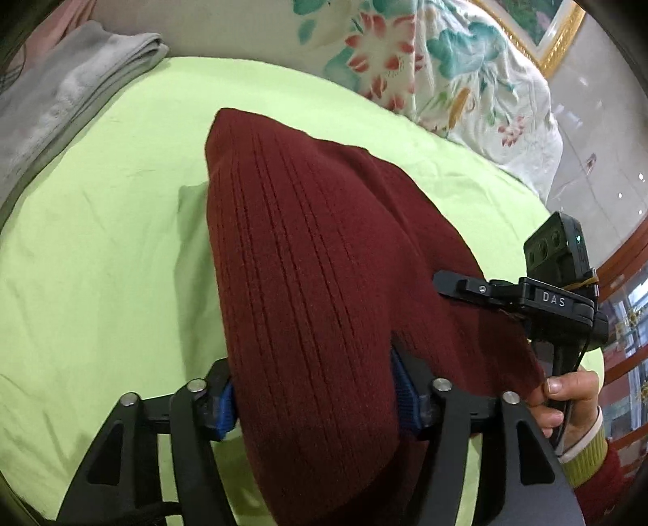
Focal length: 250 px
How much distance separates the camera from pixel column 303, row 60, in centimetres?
approx. 34.1 centimetres
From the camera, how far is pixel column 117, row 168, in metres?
approx. 0.169 metres
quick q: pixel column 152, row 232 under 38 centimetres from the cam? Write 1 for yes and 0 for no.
1
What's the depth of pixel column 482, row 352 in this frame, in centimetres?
approx. 15.9 centimetres
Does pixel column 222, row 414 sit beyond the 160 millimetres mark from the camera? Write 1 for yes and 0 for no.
0
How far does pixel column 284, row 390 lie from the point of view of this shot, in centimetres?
approx. 7.9 centimetres
